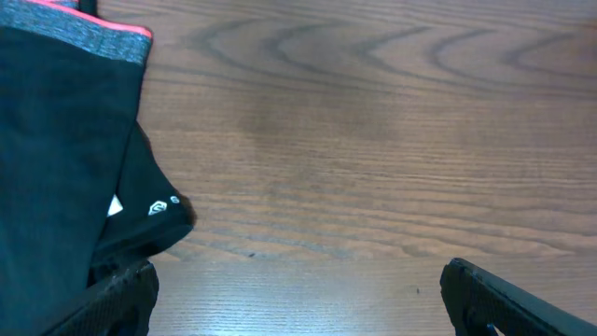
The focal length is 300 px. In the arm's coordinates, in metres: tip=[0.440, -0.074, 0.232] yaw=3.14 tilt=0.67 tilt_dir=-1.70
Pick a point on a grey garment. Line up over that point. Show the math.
Grey garment: at (44, 19)
Spot straight below the gripper: (276, 244)
Offset right in the picture ~ -0.255 m
Offset up in the picture ~ 0.233 m
Picture right, in the arm's axes = (cos(yaw), sin(yaw)) = (cos(3.14), sin(3.14)) = (-1.000, 0.002)
Picture up, in the arm's axes = (-sin(yaw), cos(yaw)) = (-0.002, -1.000)
Move = offset right * picture right + offset up * picture up = -0.255 * (-1.000, 0.002) + 0.233 * (-0.002, -1.000) = (0.255, -0.234) m
Target = tip + move = (0.440, -0.074) + (0.255, -0.234) = (0.695, -0.308) m
Distance to move = sqrt(0.255**2 + (-0.234)**2) = 0.346 m
Lined up before moving (within 0.02 m)? 0.346 >= 0.02, so no
